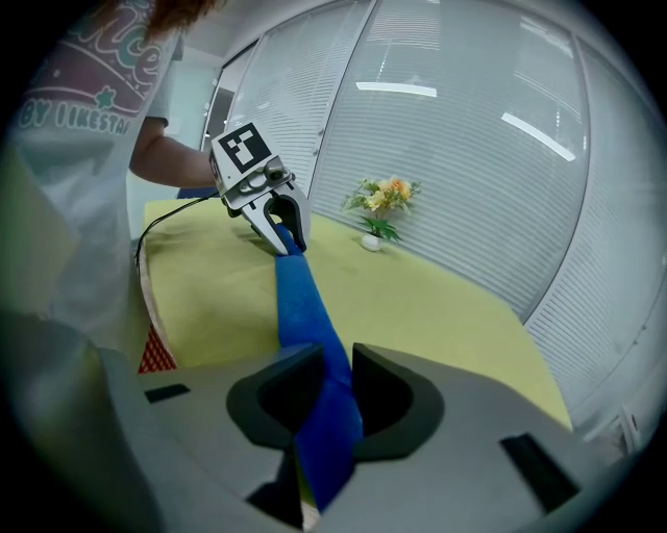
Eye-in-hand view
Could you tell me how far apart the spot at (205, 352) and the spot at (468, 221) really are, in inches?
Approximately 26.6 in.

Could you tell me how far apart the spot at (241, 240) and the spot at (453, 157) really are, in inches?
Approximately 26.2 in.

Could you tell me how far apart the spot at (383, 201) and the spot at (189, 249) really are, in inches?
Approximately 20.5 in.

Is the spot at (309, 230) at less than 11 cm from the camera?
No.

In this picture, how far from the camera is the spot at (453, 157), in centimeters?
Approximately 39.0 cm.

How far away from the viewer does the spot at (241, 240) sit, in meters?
Approximately 0.265 m.

